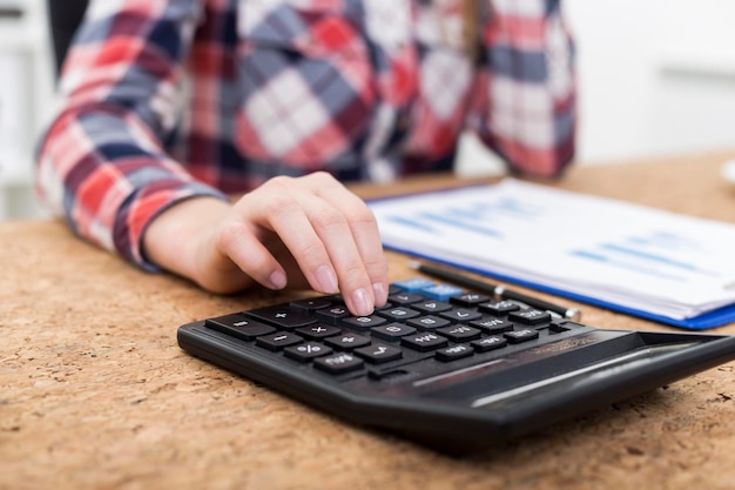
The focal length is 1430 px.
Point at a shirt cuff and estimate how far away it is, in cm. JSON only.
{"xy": [148, 212], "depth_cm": 87.3}
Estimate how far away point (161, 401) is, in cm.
62.3
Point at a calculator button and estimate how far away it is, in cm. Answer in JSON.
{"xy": [240, 327], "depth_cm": 66.6}
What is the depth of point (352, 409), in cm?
59.0
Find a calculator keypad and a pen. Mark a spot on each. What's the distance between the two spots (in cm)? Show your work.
Calculator keypad: at (392, 328), depth ≈ 66.1 cm
Pen: at (494, 290), depth ≈ 77.4 cm
Gap in the image plane ≈ 5.9 cm
Depth gap = 77.4 − 66.1 = 11.3 cm
Straight-line distance = √(gap in the image plane² + depth gap²) = √(5.9² + 11.3²) = 12.7 cm
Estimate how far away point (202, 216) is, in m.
0.845
